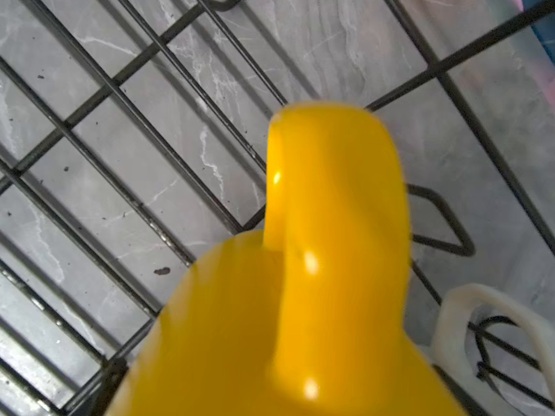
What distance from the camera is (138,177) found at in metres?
0.152

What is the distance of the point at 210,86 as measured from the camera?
6.16 inches

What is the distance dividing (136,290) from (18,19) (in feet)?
0.403

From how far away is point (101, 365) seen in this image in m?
0.155

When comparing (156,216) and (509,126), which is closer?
(156,216)

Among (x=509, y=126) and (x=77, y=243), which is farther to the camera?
(x=509, y=126)

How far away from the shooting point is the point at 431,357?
13.6cm

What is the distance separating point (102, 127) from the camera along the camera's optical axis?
0.482ft

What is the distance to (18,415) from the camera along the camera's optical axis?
148 millimetres

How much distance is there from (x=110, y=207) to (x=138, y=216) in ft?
0.042

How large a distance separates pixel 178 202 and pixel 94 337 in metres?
0.070

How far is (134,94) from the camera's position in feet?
0.488

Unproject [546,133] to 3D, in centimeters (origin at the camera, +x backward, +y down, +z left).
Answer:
(-20.4, -4.5, -16.9)

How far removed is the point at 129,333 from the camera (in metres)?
0.157

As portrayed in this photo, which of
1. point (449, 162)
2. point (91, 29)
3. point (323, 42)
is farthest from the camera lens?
point (449, 162)

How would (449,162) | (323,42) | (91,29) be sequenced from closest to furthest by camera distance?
(91,29)
(323,42)
(449,162)

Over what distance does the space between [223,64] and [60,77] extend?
0.072 meters

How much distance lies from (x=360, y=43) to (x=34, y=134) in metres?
0.163

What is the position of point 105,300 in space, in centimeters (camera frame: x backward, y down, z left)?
(-15.3, 4.0, 8.1)

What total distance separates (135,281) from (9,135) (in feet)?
0.264

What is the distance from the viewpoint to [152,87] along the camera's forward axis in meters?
0.150

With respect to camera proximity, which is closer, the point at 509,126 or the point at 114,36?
the point at 114,36

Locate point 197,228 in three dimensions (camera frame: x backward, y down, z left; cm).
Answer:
(-16.0, 0.9, 3.9)
